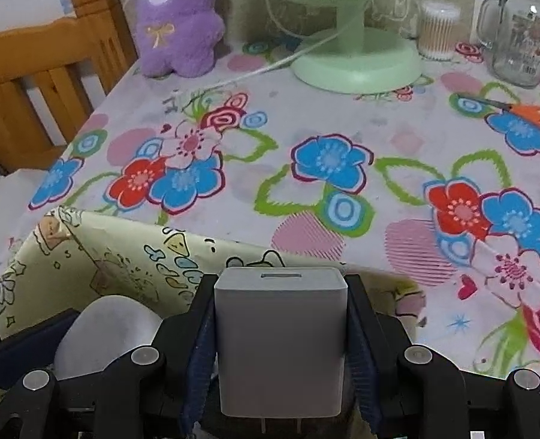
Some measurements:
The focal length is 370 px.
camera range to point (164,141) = 0.381 m
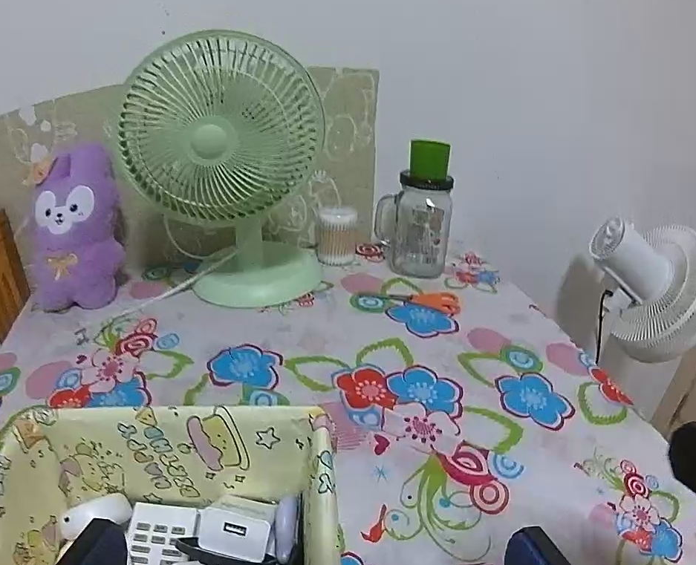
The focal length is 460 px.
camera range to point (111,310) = 0.536 m
